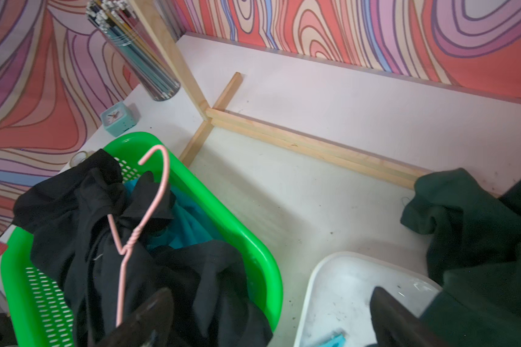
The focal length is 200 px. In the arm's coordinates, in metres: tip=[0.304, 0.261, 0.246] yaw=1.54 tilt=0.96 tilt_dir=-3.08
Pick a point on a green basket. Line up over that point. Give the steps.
Green basket: at (41, 314)
Going straight down, the gripper lands at: (296, 300)
Error right in the picture ≈ -0.324 m
Error up in the picture ≈ -0.019 m
Picture right, in the arm's axes = (cos(yaw), sin(yaw)) = (cos(1.54), sin(1.54)) = (0.031, 1.000)
Picture up, in the arm's axes = (-sin(yaw), cos(yaw)) = (-1.000, 0.031)
Move = error right * picture right + error up * picture up = -0.324 * (0.031, 1.000) + (-0.019) * (-1.000, 0.031) = (0.009, -0.325) m
Target = tip + move = (0.304, 0.261) + (0.009, -0.325) = (0.313, -0.064) m
Distance to move = sqrt(0.009^2 + (-0.325)^2) = 0.325 m
Lined up before the move (within 0.02 m)? 0.325 >= 0.02, so no
